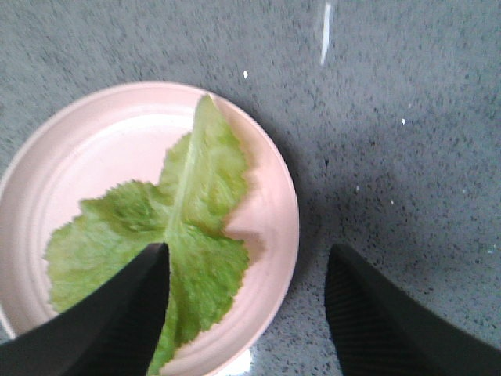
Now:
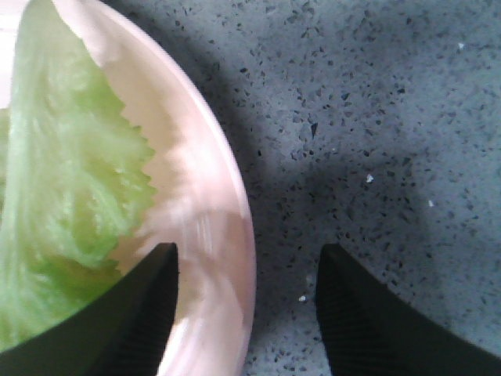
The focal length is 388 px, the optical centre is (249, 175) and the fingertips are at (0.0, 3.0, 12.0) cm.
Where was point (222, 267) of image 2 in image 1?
[279, 229]
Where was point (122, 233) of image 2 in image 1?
[231, 206]
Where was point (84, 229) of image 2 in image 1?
[212, 204]
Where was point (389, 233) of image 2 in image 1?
[369, 218]
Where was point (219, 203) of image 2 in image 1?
[277, 197]
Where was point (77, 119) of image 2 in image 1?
[217, 149]
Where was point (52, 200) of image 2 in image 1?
[199, 188]
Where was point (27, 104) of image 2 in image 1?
[197, 141]
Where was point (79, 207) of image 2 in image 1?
[211, 192]
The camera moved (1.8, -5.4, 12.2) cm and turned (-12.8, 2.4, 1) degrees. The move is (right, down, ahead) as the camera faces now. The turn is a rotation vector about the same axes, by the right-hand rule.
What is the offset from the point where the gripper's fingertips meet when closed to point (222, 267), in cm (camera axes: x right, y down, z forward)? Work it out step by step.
In image 1: (279, 229)
Lens distortion: small
With the camera's turn undone = (279, 229) rotated by (12.8, -2.4, -1) degrees = (263, 141)
Disparity in y = 141 - 267 = -126 px
Pixels from centre = 141 - 175 = -34 px
Depth = (focal length × move down - pixels from centre × move ahead) / disparity = (388 × (-5.4) - (-34) × 12.2) / (-126) = (-2095.2 - (-414.8)) / (-126) = -1680.4 / (-126) = 13.3 cm
Right of the camera = (x - centre x) × depth / focal length = (222 - 249) × 13.3 / 388 = -0.9 cm
Down from the camera = (y - centre y) × depth / focal length = (267 - 175) × 13.3 / 388 = 3.2 cm
From the fingertips = (right, down, depth) - fingertips = (-0.9, 3.2, 13.3) - (0.0, 3.0, 12.0) = (-0.9, 0.2, 1.3) cm
Would closing now pinch that exact spot? maybe
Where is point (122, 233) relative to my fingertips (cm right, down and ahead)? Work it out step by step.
In image 1: (231, 206)
Lens distortion: small
With the camera's turn undone = (231, 206) rotated by (12.8, -2.4, -1) degrees = (214, 119)
Disparity in y = 119 - 233 = -114 px
Pixels from centre = 119 - 175 = -56 px
Depth = (focal length × move down - pixels from centre × move ahead) / disparity = (388 × (-5.4) - (-56) × 12.2) / (-114) = (-2095.2 - (-683.2)) / (-114) = -1412 / (-114) = 12.4 cm
Right of the camera = (x - centre x) × depth / focal length = (122 - 249) × 12.4 / 388 = -4.1 cm
Down from the camera = (y - centre y) × depth / focal length = (233 - 175) × 12.4 / 388 = 1.9 cm
From the fingertips = (right, down, depth) - fingertips = (-4.1, 1.9, 12.4) - (0.0, 3.0, 12.0) = (-4.1, -1.1, 0.4) cm
Would closing now pinch that exact spot? maybe
